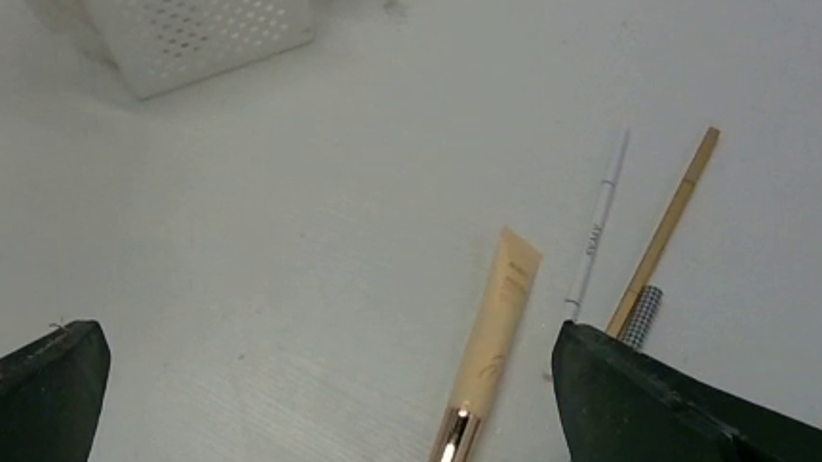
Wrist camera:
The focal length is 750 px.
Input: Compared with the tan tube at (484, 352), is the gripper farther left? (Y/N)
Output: Y.
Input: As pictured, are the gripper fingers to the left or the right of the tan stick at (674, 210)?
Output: Left.
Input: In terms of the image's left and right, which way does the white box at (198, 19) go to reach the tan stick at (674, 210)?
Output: Right.
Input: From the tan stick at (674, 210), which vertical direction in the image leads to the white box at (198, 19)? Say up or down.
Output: Up.
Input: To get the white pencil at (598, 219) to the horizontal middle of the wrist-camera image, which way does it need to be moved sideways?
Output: Left.
